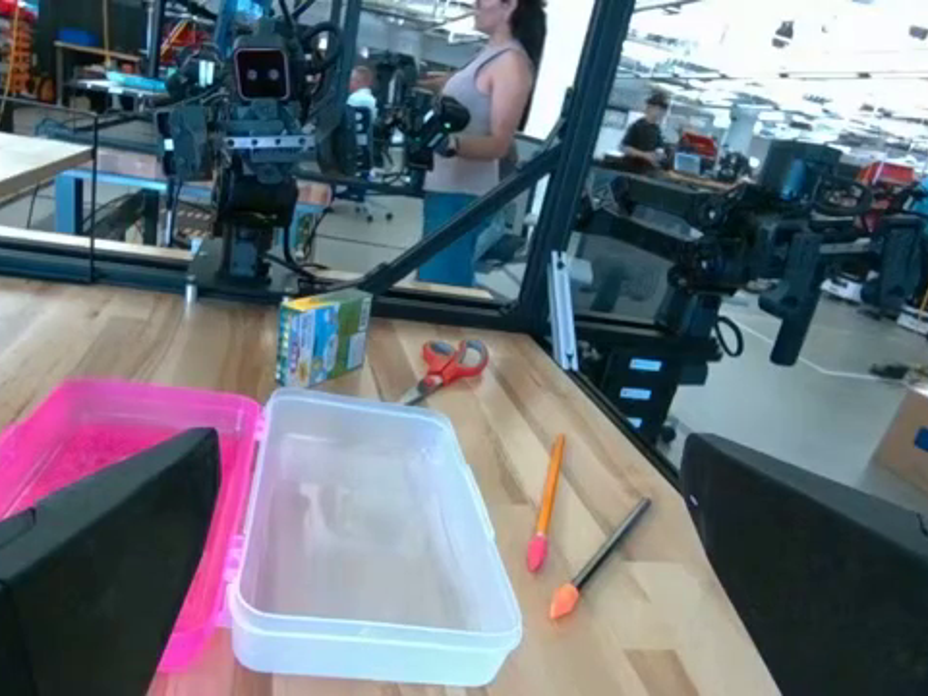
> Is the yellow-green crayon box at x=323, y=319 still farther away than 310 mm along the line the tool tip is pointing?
yes
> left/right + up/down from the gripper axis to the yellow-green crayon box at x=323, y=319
left by 8.4 cm; down by 10.0 cm
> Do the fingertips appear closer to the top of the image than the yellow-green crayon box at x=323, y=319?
no
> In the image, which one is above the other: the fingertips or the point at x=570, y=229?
the point at x=570, y=229
